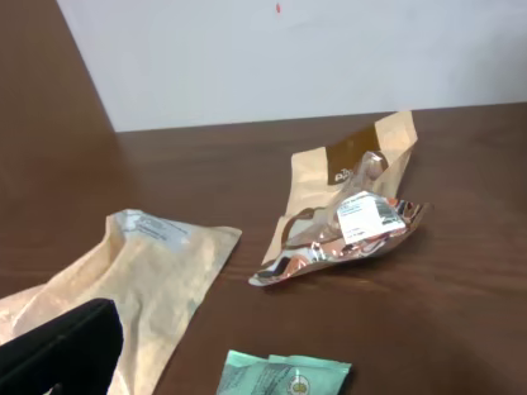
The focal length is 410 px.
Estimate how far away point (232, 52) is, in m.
0.63
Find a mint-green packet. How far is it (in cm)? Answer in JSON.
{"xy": [280, 380], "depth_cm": 23.3}
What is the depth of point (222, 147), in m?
0.61
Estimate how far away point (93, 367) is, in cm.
8.5
